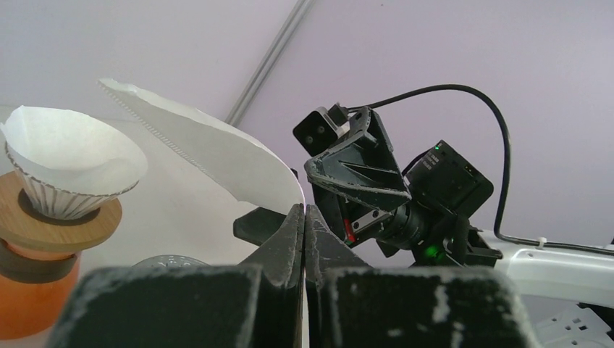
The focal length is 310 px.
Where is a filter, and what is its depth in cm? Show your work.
Pixel: (58, 161)
Edges: (48, 109), (102, 204)
Apparent size = √((102 − 48)² + (204 − 109)²) = 109 px
True size ≈ 9.2 cm
Depth = focal length × true size ÷ apparent size = 310 × 9.2 ÷ 109 = 26.2 cm
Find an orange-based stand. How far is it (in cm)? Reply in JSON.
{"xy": [43, 242], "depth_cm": 24.5}
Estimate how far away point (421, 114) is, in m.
0.733
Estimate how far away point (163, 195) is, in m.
0.597
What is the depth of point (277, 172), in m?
0.152
